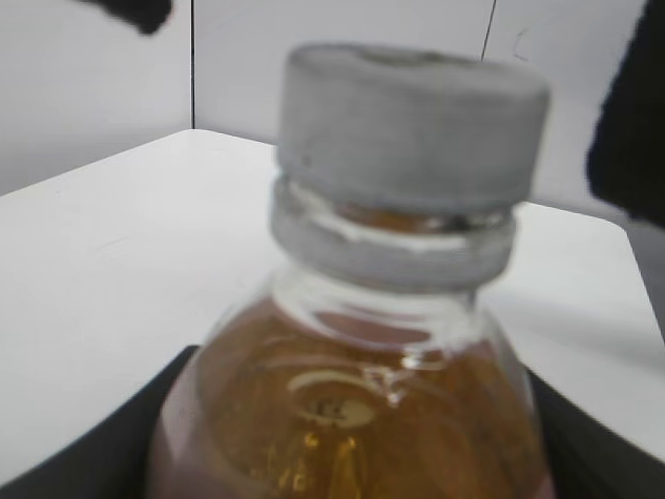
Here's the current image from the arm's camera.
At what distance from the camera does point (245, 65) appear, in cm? 65.4 centimetres, roughly.
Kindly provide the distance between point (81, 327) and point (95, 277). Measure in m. Roughly 0.056 metres.
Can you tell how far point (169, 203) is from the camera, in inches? Depth: 18.9 inches.
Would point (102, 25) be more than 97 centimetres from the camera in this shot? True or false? false
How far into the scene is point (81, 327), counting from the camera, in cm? It's roughly 31.7 centimetres from the lens.
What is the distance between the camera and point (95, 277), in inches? Close to 14.3 inches.
